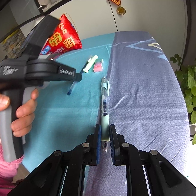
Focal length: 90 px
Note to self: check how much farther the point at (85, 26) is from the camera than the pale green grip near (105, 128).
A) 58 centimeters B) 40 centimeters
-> B) 40 centimeters
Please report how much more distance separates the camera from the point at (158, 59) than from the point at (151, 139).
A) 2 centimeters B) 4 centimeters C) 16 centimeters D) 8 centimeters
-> D) 8 centimeters
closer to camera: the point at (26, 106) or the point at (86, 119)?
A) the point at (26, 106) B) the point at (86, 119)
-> A) the point at (26, 106)
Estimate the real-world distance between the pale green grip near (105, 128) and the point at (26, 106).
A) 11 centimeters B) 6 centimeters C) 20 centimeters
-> A) 11 centimeters
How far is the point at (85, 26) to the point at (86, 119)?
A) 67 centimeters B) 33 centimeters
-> A) 67 centimeters
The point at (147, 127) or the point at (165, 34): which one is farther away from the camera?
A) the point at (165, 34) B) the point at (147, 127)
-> A) the point at (165, 34)
